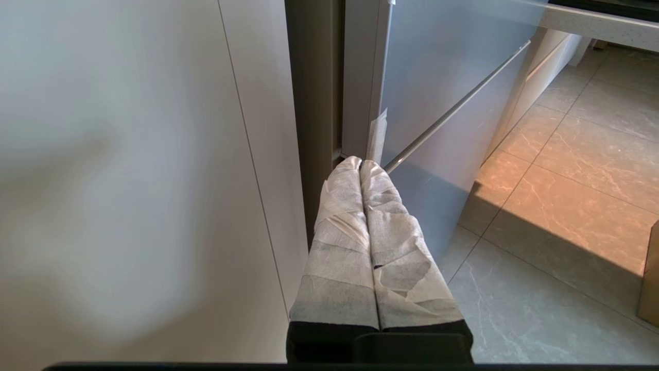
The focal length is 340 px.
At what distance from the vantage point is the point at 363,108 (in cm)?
33.4

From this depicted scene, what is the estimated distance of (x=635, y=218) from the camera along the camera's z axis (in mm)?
1334

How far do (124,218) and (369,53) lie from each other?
24.2 cm

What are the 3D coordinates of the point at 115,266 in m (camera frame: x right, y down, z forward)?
(-0.169, 0.060, 0.261)

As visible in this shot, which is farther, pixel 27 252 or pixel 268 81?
pixel 268 81

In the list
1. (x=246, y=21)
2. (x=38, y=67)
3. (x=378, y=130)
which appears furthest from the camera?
(x=378, y=130)

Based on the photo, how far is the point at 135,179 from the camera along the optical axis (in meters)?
0.244

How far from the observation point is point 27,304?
21.8 centimetres

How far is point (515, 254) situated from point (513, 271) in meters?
0.081

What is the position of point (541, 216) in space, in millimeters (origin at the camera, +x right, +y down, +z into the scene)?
(874, 109, 1357)

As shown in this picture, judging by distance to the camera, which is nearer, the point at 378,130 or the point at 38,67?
the point at 38,67

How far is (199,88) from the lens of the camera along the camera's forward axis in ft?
0.806

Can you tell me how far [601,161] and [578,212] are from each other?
1.311 feet

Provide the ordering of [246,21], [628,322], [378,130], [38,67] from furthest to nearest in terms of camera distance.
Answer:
[628,322]
[378,130]
[246,21]
[38,67]

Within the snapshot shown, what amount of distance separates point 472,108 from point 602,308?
3.191 ft

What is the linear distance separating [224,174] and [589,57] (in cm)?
283.7

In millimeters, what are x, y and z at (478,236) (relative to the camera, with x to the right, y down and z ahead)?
(583, 182, 1299)

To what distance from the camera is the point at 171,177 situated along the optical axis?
27.0cm

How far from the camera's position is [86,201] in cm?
22.1

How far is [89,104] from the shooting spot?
0.199 meters

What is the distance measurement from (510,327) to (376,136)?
101.8cm

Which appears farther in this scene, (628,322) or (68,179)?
(628,322)

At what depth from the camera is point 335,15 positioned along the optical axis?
0.276 m
